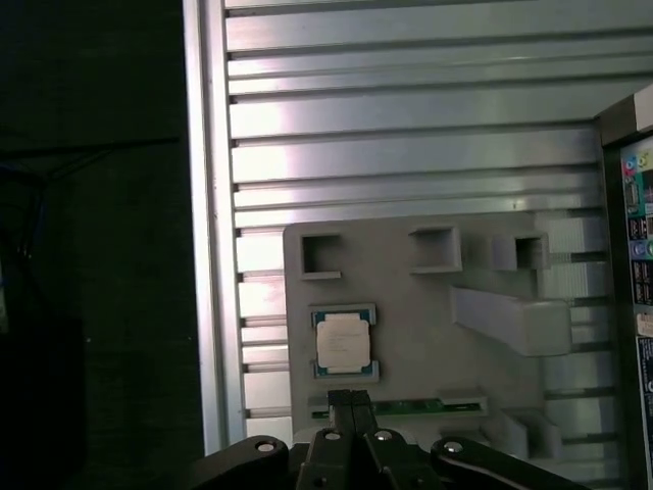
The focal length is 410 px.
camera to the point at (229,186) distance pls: 35.9 centimetres
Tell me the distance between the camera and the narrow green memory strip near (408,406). 33.4 centimetres
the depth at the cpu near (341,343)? 33.3 centimetres
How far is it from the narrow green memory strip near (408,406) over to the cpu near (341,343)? 7.7 centimetres
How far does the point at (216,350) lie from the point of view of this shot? 35.6 centimetres
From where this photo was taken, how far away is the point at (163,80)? 121.2 centimetres
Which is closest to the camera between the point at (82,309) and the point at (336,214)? the point at (336,214)
